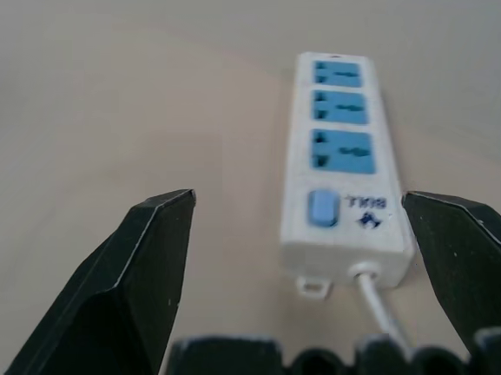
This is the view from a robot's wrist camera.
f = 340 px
> What's the grasp width for the light blue switch? Tell me briefly.
Around 1.3 cm, I'd say.
> Any idea how far the power strip at pixel (x=346, y=227) is from the light blue switch at pixel (x=323, y=200)? Answer in a sentence.
That's roughly 1.5 cm.
